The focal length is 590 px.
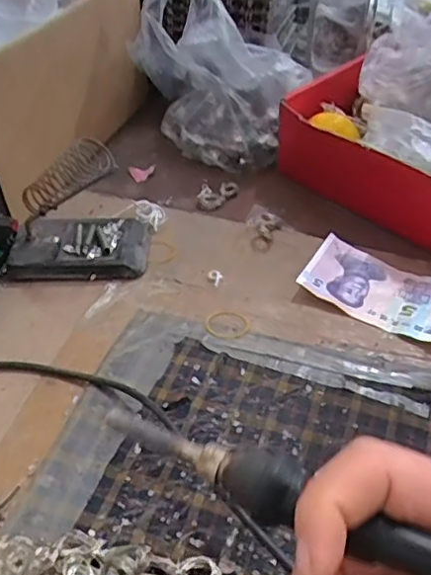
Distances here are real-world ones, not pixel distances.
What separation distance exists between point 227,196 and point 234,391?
0.222 metres

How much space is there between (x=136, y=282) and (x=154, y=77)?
26.0 centimetres

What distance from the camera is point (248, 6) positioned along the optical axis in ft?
1.976

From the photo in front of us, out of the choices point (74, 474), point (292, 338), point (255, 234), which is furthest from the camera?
point (255, 234)

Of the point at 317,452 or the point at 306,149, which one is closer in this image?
the point at 317,452

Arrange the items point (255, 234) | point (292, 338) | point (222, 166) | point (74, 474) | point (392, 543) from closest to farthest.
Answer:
point (392, 543), point (74, 474), point (292, 338), point (255, 234), point (222, 166)

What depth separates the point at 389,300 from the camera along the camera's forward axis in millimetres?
442

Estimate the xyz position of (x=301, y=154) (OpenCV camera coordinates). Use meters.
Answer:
(0.076, -0.117, 0.526)

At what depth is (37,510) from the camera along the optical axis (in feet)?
1.071

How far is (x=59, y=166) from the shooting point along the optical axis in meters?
0.447

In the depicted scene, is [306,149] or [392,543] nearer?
[392,543]

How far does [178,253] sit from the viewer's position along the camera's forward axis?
1.601 feet

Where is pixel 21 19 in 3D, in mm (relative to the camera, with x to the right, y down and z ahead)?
(-171, -236, 523)

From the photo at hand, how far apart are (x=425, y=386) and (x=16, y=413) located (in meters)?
0.262

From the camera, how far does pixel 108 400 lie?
0.379m

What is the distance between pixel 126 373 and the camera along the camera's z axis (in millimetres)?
395

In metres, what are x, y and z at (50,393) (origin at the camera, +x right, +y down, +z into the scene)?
(-0.108, 0.070, 0.389)

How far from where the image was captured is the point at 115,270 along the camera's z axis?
46.4cm

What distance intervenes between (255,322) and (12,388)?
0.173m

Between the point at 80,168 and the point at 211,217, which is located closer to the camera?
the point at 80,168

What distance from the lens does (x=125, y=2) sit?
0.575 meters

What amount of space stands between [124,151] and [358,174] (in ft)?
0.797
